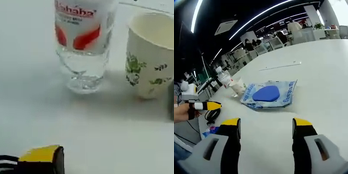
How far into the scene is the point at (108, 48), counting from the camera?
Maybe 0.171 m.

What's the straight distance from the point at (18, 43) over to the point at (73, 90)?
Approximately 0.129 m.

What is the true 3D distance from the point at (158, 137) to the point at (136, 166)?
Roughly 0.041 m.

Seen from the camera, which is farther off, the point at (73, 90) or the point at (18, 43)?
The point at (18, 43) sits farther back.

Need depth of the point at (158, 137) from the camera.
Roughly 0.172 m from the viewpoint.

